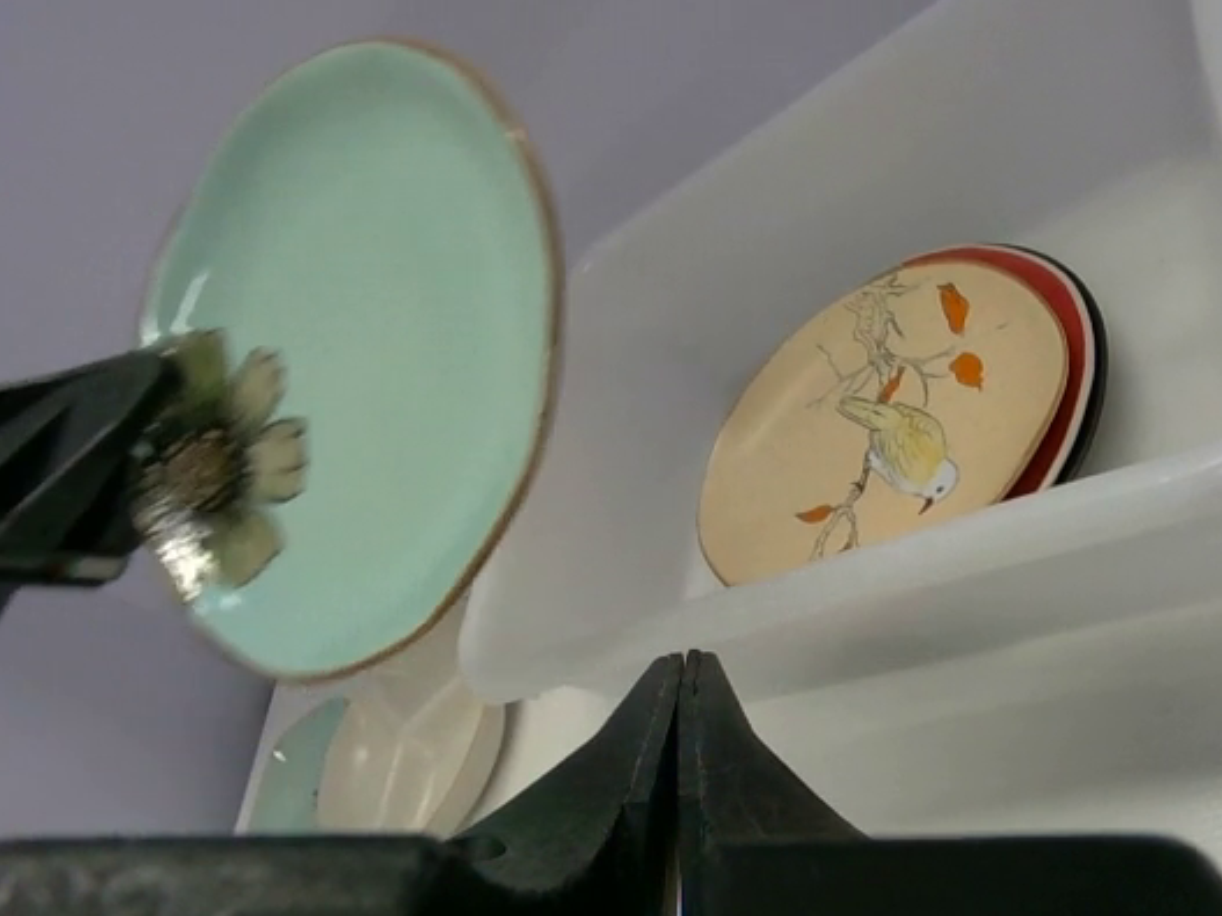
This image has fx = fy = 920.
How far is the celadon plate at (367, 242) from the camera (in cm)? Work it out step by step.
Actual size ≈ 19.7 cm
Opposite edges: (351, 45), (351, 671)
Size in pixels = 671 − 45 = 626 px
Depth = focal length × actual size / size in pixels = 920 × 19.7 / 626 = 29.0 cm
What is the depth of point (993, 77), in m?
0.43
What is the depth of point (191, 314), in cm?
34.2
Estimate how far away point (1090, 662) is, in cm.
35.5
